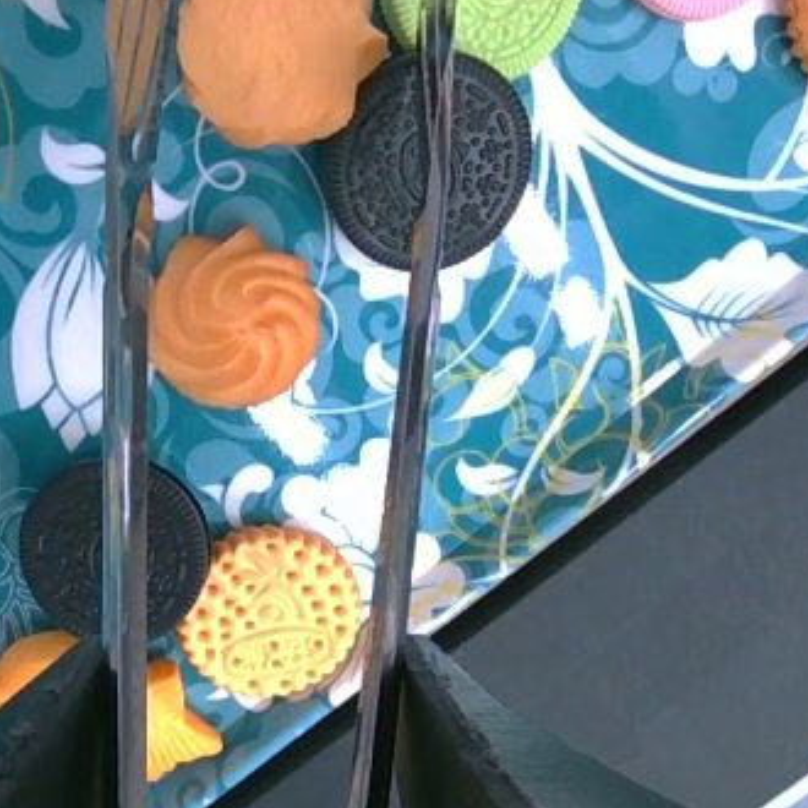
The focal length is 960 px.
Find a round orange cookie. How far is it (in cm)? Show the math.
Position in the image: (268, 632)
Edge pixels: (239, 691), (313, 534)
Size in the image = √((313 − 239)² + (691 − 534)²) = 174 px
True size ≈ 4.7 cm
Depth = focal length × true size ÷ size in the image = 960 × 4.7 ÷ 174 = 25.9 cm
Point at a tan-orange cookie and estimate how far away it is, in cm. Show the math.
Position in the image: (280, 40)
Edge pixels: (179, 48), (385, 48)
Size in the image = 385 − 179 = 206 px
True size ≈ 4.2 cm
Depth = focal length × true size ÷ size in the image = 960 × 4.2 ÷ 206 = 19.6 cm
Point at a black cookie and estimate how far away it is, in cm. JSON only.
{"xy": [378, 155], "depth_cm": 20.3}
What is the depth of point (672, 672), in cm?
28.8
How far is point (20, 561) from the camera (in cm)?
23.0
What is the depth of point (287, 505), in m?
0.249
